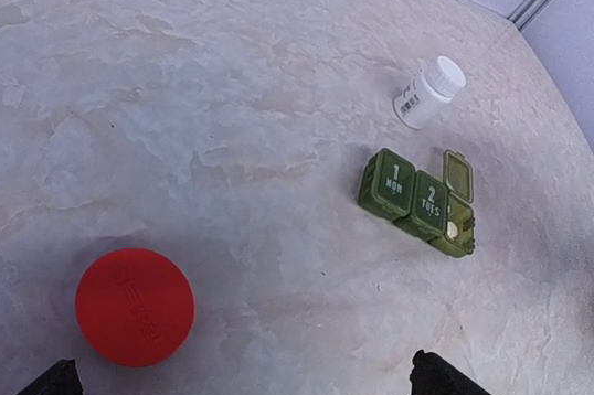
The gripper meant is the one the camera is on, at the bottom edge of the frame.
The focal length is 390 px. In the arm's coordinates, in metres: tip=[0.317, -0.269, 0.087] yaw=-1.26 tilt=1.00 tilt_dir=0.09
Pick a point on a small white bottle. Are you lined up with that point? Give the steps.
Small white bottle: at (428, 93)
Going straight down, the gripper lands at: (190, 386)
Gap right in the picture ≈ 0.160 m
Gap up in the picture ≈ 0.188 m
Picture right, in the arm's axes = (cos(yaw), sin(yaw)) = (cos(-1.26), sin(-1.26)) = (0.306, -0.952)
Picture up, in the arm's axes = (-sin(yaw), cos(yaw)) = (0.952, 0.306)
Move = gap right * picture right + gap up * picture up = 0.160 * (0.306, -0.952) + 0.188 * (0.952, 0.306) = (0.228, -0.095) m
Goal = tip + move = (0.317, -0.269) + (0.228, -0.095) = (0.545, -0.364) m
Length of the move = sqrt(0.228^2 + (-0.095)^2) = 0.247 m
Lined up (within 0.02 m)? 0.247 >= 0.02, so no
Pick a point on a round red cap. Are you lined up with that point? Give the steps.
Round red cap: at (134, 307)
Going straight down, the gripper lands at: (190, 386)
Gap right in the picture ≈ -0.028 m
Gap up in the picture ≈ 0.032 m
Picture right, in the arm's axes = (cos(yaw), sin(yaw)) = (cos(-1.26), sin(-1.26)) = (0.306, -0.952)
Picture up, in the arm's axes = (-sin(yaw), cos(yaw)) = (0.952, 0.306)
Move = gap right * picture right + gap up * picture up = -0.028 * (0.306, -0.952) + 0.032 * (0.952, 0.306) = (0.022, 0.036) m
Goal = tip + move = (0.317, -0.269) + (0.022, 0.036) = (0.339, -0.233) m
Length of the move = sqrt(0.022^2 + 0.036^2) = 0.042 m
Lined up (within 0.02 m)? 0.042 >= 0.02, so no
